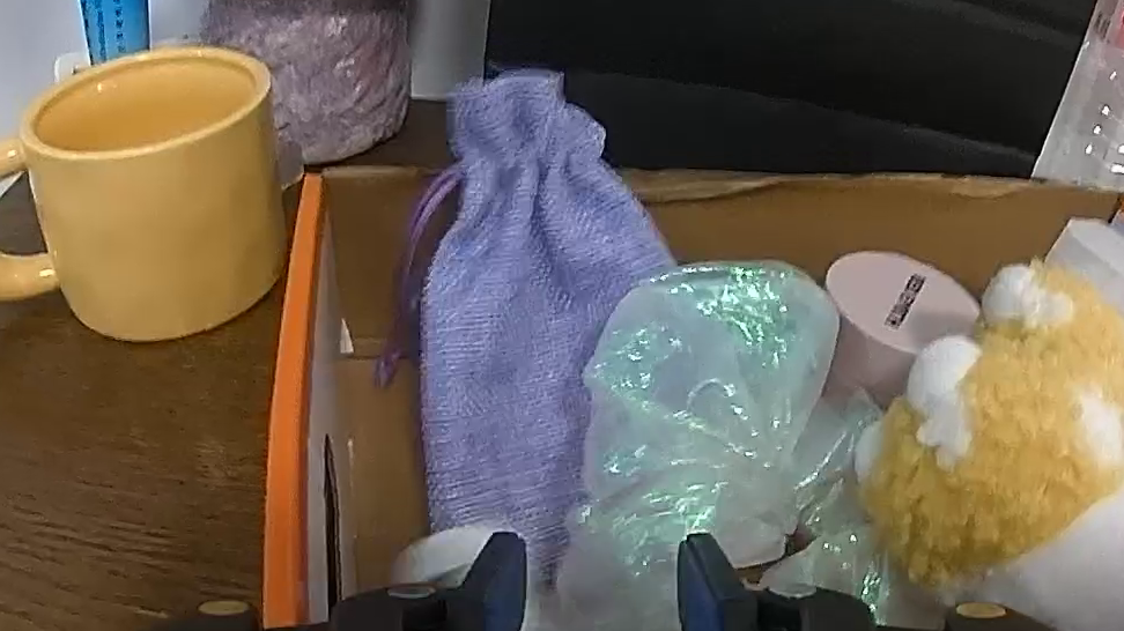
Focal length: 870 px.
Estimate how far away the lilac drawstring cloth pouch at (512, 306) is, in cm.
24.4
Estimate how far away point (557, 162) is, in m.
0.233
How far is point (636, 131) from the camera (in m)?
0.362
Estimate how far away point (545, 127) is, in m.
0.227
